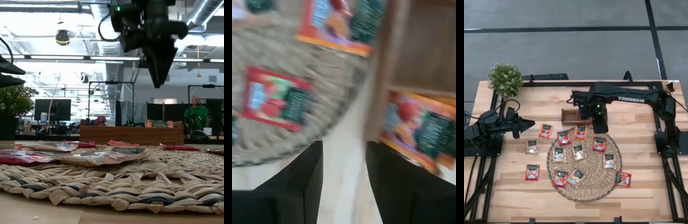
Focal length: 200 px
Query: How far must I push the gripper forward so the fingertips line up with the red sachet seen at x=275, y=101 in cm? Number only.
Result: 13
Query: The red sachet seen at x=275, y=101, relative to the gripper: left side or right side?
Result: left
